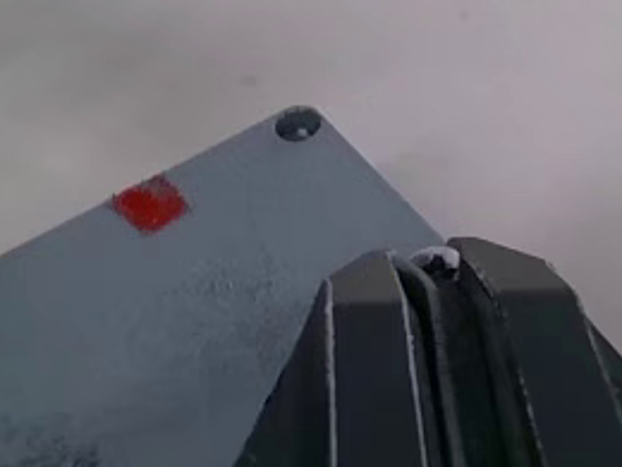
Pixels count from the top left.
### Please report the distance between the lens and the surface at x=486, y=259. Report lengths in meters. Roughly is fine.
It's about 0.08 m away.

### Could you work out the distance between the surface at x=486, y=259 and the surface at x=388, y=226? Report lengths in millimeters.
Straight line: 60 mm.

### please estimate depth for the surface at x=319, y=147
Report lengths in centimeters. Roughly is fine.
Approximately 16 cm.

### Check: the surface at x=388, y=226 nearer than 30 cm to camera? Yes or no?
Yes

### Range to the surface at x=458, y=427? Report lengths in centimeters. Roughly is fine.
7 cm.

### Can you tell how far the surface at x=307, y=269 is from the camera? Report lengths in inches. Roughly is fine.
Roughly 6 in.

